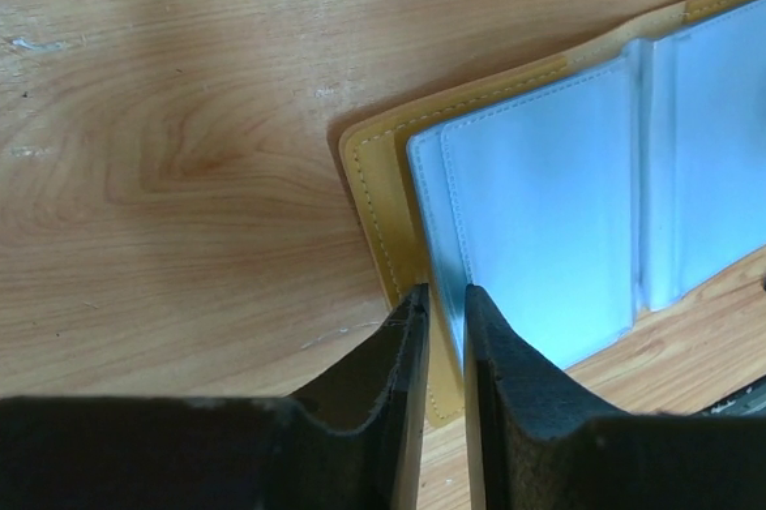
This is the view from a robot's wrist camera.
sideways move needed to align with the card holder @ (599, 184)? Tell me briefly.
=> About 1.7 inches to the right, I think.
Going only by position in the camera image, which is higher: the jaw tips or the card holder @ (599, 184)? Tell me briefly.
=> In the camera image, the card holder @ (599, 184) appears higher than the jaw tips.
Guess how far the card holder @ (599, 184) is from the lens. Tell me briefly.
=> It's roughly 6.2 inches from the lens.
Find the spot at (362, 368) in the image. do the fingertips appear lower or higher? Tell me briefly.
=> The fingertips are higher in the image.
